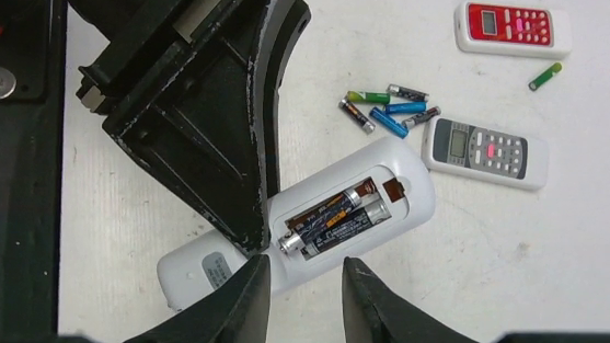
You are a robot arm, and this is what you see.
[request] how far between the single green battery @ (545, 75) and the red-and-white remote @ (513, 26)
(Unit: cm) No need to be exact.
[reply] About 6 centimetres
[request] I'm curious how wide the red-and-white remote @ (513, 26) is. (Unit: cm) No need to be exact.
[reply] About 5 centimetres
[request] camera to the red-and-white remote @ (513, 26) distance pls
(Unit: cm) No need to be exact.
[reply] About 46 centimetres
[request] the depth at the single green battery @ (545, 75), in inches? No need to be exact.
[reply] About 18 inches
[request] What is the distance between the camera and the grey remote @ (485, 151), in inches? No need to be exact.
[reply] About 17 inches
